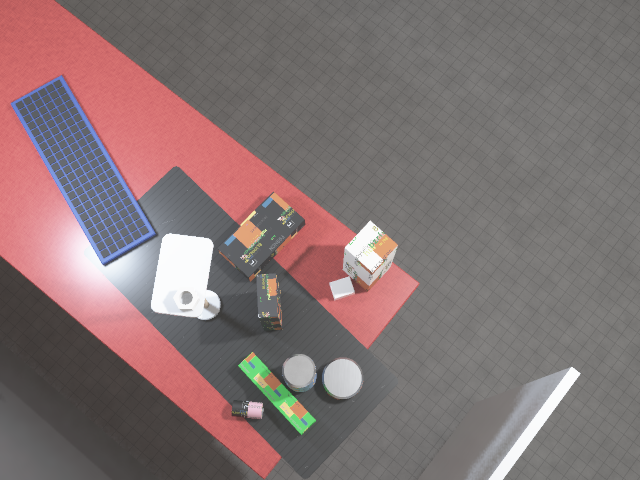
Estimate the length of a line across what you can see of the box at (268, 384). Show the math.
Physical span: about 19.0 cm
Endpoints: (245, 358), (308, 427)
Apparent span = sqrt((308 - 245)^2 + (427 - 358)^2) = 93 px
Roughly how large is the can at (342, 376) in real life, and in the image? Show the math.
Physical span: about 8.5 cm
Endpoints: (342, 357), (342, 399)
Apparent span = 399 - 357 = 42 px
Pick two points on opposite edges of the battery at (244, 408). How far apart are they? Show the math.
Physical span: about 6.1 cm
Endpoints: (232, 408), (262, 410)
Apparent span = sqrt((262 - 232)^2 + (410 - 408)^2) = 30 px
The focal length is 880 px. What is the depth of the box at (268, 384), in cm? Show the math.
Distance = focal length * physical span / apparent span = 880 * 19.0 / 93 = 179.8 cm
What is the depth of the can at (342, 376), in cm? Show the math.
Distance = focal length * physical span / apparent span = 880 * 8.5 / 42 = 178.1 cm
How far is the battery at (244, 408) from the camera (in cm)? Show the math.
Distance = focal length * physical span / apparent span = 880 * 6.1 / 30 = 178.9 cm
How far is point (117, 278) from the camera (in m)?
1.879
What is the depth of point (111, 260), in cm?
188.4
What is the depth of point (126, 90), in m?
1.985
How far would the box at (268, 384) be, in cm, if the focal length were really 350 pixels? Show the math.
Distance = focal length * physical span / apparent span = 350 * 19.0 / 93 = 71.5 cm
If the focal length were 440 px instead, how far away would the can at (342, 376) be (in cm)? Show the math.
Distance = focal length * physical span / apparent span = 440 * 8.5 / 42 = 89.0 cm
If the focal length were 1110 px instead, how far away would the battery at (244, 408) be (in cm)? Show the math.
Distance = focal length * physical span / apparent span = 1110 * 6.1 / 30 = 225.7 cm
